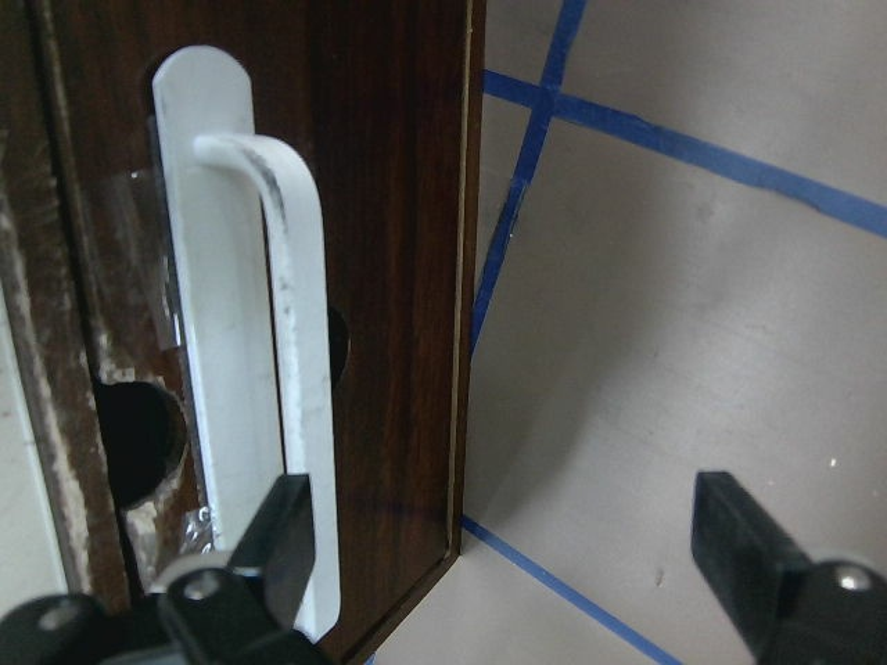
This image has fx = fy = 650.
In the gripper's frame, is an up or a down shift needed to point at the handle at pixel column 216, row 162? up
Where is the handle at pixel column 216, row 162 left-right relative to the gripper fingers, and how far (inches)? left: 2.9 inches
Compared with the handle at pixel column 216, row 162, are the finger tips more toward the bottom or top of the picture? bottom
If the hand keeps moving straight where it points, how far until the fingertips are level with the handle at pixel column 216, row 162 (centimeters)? 2.1 centimeters
